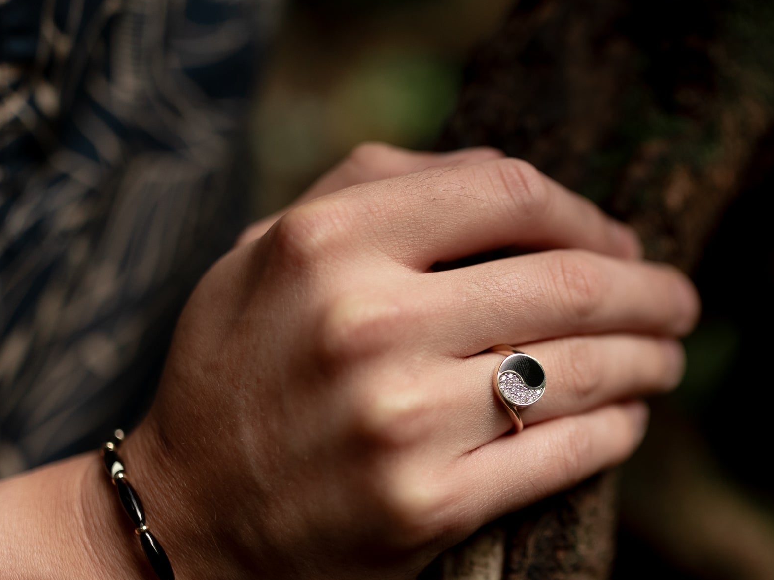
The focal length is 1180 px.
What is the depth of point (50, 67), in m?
0.358
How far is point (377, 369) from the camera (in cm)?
24.7
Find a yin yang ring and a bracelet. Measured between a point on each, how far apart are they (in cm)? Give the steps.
Yin yang ring: at (517, 382), depth ~ 26.1 cm
Bracelet: at (163, 569), depth ~ 25.9 cm
Offset across the image ~ 8.8 cm
Depth offset = 26.1 - 25.9 = 0.2 cm
Straight-line distance = sqrt(offset across the image**2 + depth offset**2) = sqrt(8.8**2 + 0.2**2) = 8.8 cm
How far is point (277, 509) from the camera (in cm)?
25.1
